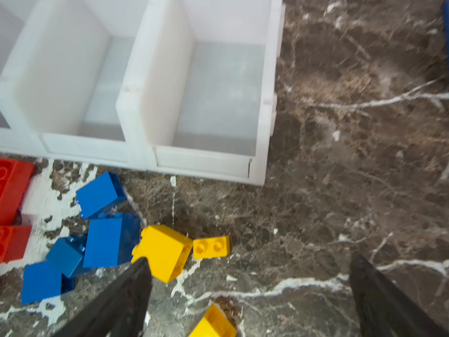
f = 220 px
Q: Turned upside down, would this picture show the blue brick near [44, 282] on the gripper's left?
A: no
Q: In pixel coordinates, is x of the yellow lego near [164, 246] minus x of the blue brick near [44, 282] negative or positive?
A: positive
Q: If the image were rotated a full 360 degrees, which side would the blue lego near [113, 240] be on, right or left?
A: left
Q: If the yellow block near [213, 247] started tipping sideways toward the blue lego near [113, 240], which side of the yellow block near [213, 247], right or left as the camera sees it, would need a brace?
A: left
